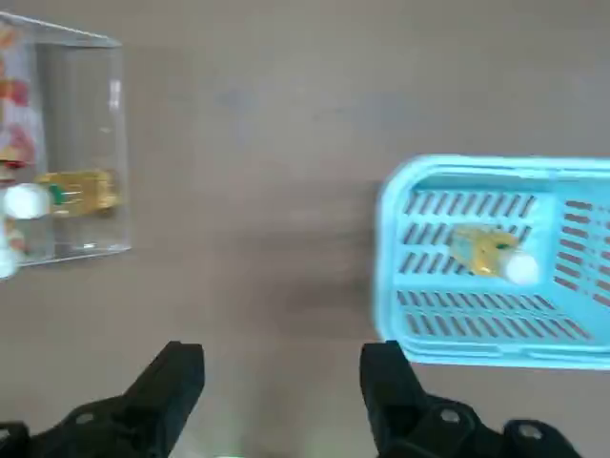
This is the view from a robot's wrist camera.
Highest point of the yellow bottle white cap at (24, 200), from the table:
164 mm.
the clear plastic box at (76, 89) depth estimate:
549 mm.
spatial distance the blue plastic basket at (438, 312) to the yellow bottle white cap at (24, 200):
533 mm.
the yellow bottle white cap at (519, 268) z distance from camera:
418 mm.
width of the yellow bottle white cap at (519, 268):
42 mm.
